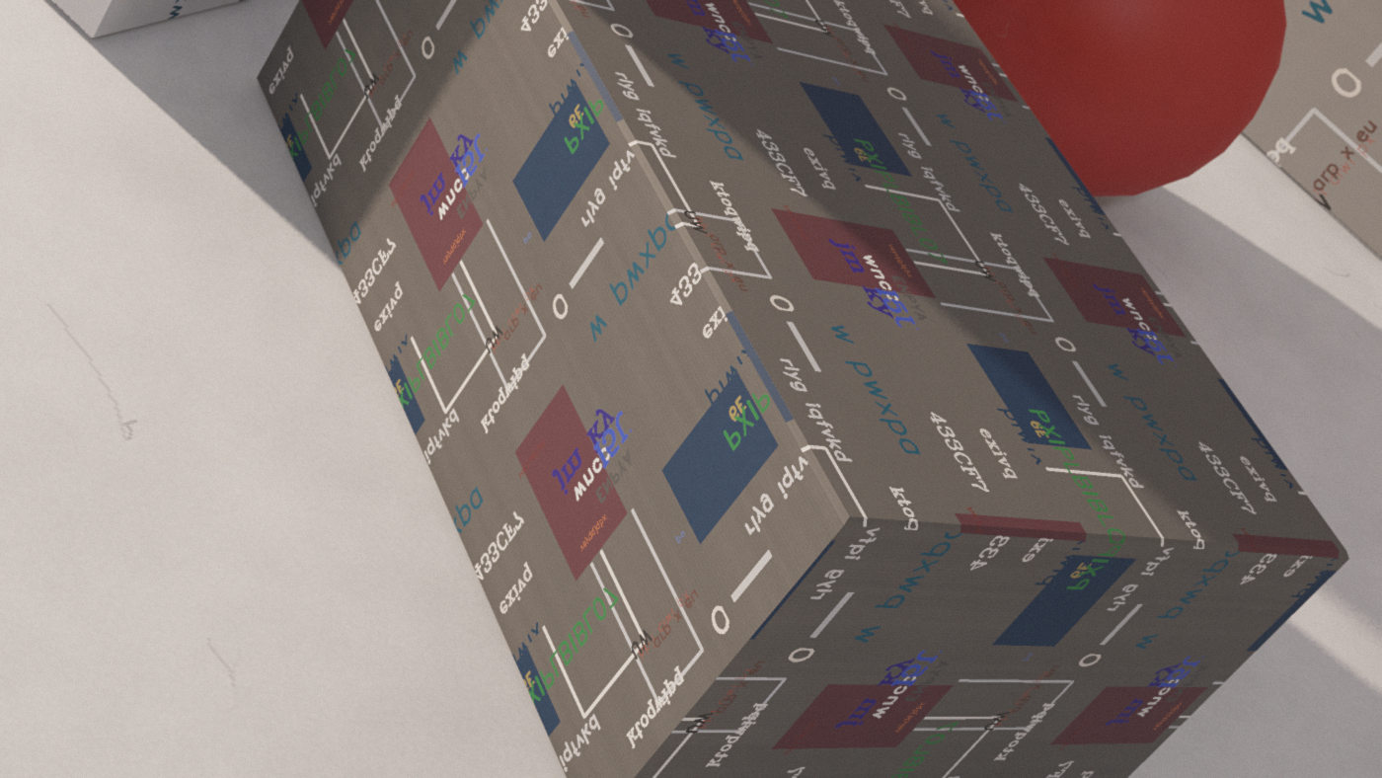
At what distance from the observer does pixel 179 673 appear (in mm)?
305

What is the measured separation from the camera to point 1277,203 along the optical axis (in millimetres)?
633

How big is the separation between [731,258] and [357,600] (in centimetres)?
7.1

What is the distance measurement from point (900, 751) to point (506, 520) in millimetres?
66

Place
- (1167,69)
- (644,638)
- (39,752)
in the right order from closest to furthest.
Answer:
1. (39,752)
2. (644,638)
3. (1167,69)

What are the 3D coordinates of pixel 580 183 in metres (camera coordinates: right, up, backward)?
(-0.016, 0.029, -0.337)

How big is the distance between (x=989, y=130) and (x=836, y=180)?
0.174 feet

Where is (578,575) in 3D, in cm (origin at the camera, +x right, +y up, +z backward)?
(-1.6, -2.6, -33.0)

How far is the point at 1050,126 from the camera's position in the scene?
0.520 metres

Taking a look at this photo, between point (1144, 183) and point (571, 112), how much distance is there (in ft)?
0.747

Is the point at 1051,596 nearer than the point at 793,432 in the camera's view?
No

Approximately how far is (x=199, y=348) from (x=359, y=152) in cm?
4.8

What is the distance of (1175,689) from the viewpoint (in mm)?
367

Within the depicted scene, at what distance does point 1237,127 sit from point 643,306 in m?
0.249

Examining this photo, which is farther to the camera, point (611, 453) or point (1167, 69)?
point (1167, 69)

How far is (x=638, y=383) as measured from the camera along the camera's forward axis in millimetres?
323

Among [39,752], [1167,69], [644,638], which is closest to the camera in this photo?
[39,752]

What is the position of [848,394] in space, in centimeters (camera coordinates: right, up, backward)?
(2.1, -0.1, -31.1)

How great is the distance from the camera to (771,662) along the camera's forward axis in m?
0.309

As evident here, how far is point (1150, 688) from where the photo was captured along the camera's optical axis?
1.190 ft

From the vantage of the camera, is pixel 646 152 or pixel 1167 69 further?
pixel 1167 69

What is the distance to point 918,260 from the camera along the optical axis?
1.146ft

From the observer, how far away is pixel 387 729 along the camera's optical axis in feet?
1.042
